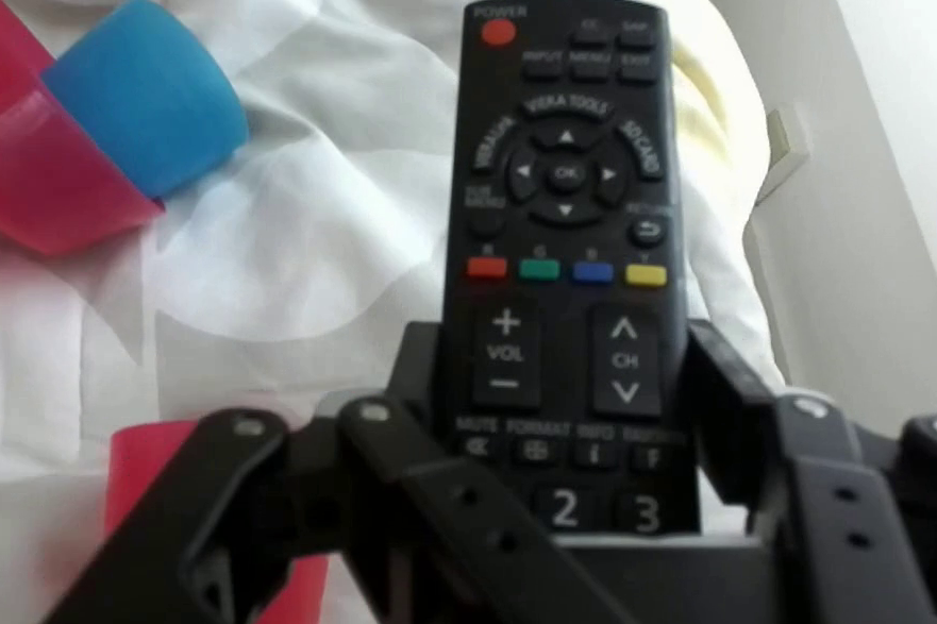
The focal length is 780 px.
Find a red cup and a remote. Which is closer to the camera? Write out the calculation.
Red cup: at (144, 443), depth ≈ 23.1 cm
Remote: at (565, 266), depth ≈ 15.6 cm
Compare the depths: 15.6 < 23.1
Answer: remote
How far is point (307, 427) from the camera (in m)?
0.128
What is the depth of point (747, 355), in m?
0.359
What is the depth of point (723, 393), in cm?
14.3
